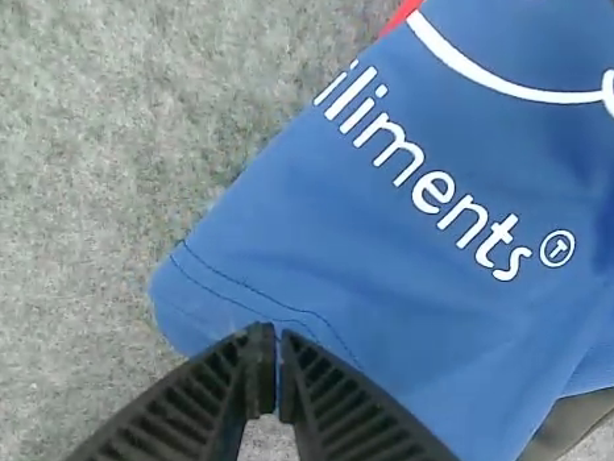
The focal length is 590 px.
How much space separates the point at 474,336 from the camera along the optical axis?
0.641 ft

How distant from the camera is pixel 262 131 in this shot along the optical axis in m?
0.24

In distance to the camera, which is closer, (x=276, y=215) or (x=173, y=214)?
(x=276, y=215)

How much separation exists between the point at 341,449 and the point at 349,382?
1.8cm

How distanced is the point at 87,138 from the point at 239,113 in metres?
0.06

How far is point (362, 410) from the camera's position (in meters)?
0.10

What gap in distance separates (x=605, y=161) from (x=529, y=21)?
0.05 meters

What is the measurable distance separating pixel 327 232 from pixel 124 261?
0.340 ft

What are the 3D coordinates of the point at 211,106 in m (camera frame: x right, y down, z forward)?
(-0.037, -0.049, 0.235)

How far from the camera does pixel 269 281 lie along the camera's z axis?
188 millimetres

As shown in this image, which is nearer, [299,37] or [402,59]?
[402,59]

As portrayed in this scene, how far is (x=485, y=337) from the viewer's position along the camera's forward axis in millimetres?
196

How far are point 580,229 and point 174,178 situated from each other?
0.15 metres

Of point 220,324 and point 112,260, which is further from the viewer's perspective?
point 112,260

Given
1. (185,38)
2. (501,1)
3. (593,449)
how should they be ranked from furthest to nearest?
(593,449) → (185,38) → (501,1)

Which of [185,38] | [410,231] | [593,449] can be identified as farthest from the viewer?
[593,449]

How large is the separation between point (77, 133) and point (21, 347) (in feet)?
0.31

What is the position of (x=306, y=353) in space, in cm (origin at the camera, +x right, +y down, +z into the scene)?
(0.0, 2.6, 12.3)

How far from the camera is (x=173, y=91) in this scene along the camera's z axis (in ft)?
0.76

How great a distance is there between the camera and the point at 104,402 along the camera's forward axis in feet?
0.86

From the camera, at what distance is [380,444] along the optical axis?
3.70 inches

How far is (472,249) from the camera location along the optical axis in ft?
0.62

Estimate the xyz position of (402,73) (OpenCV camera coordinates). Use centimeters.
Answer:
(2.8, -4.6, 17.3)
